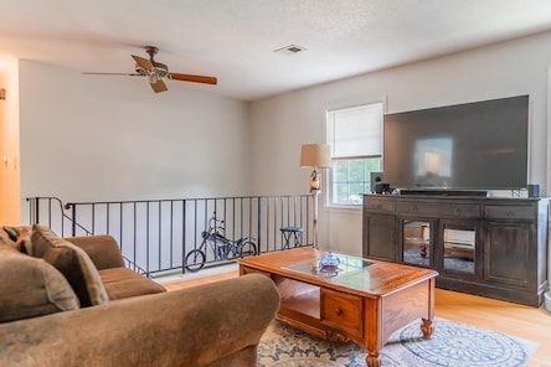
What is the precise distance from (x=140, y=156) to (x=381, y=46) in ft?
11.6

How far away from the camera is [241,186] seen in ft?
21.4

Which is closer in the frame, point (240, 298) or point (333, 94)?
point (240, 298)

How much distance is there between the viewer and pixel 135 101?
5.23 m

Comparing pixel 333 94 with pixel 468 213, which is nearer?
pixel 468 213

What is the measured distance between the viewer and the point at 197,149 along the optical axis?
592cm

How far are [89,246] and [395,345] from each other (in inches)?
90.6

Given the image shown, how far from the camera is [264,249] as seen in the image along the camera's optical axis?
644 centimetres

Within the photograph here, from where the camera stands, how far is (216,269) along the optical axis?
15.0ft

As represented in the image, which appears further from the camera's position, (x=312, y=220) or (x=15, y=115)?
(x=312, y=220)

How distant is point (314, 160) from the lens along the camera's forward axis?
158 inches

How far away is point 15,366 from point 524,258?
3.59 m

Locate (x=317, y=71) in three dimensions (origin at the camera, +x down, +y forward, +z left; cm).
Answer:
(-148, 477, -56)

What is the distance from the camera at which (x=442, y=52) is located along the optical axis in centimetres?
393

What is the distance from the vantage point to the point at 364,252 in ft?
14.3

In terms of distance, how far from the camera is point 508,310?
3.01 m

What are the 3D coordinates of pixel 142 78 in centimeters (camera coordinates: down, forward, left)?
(-146, 523, 184)

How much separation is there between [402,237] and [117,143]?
390 cm

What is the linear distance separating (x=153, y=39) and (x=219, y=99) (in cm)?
246

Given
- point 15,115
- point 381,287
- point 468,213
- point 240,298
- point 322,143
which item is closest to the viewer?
point 240,298

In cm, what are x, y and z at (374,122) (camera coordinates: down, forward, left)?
(-82, 482, -134)

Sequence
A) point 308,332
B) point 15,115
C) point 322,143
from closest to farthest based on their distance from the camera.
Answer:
point 308,332
point 15,115
point 322,143

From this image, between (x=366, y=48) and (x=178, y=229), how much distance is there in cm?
376
